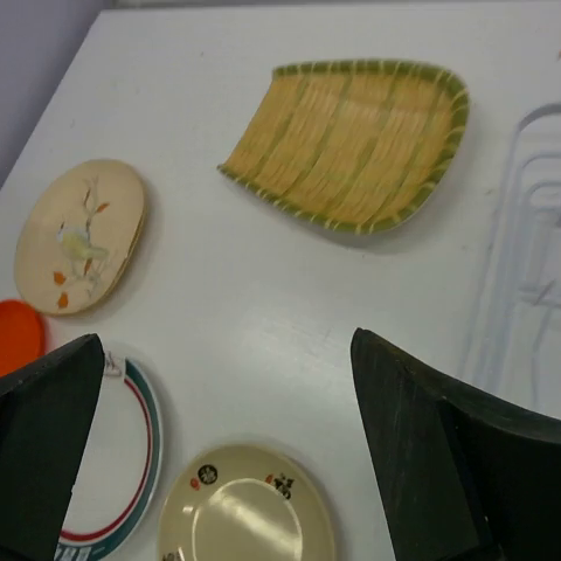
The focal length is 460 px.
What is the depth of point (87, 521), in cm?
42.2
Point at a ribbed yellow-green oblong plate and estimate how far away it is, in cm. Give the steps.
Pixel: (348, 145)
Endpoints: (303, 219), (395, 59)
Apparent size = sqrt((395 - 303)^2 + (219 - 59)^2) = 185 px
Actual size: about 16.4 cm
Distance = focal length * actual size / apparent size = 460 * 16.4 / 185 = 40.8 cm
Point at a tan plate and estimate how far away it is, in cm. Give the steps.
Pixel: (81, 230)
Endpoints: (42, 311), (117, 161)
Apparent size = sqrt((117 - 42)^2 + (311 - 161)^2) = 168 px
Actual size: about 19.7 cm
Distance = focal length * actual size / apparent size = 460 * 19.7 / 168 = 53.9 cm
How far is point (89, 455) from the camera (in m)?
0.45
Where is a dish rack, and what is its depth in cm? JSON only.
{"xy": [540, 344], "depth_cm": 31.2}
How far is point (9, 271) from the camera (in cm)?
60.8
